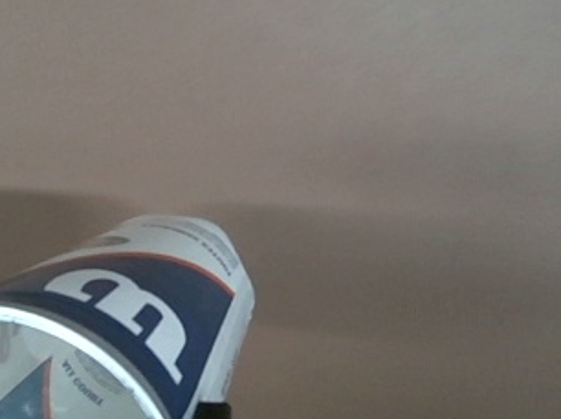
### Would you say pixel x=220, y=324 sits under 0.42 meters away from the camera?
yes

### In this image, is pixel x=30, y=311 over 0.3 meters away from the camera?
no

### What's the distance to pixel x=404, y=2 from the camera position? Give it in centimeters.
41.8 centimeters

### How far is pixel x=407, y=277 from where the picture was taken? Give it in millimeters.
461 millimeters

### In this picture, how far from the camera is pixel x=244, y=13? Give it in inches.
15.6 inches

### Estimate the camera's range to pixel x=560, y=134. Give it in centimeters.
46.6 centimeters

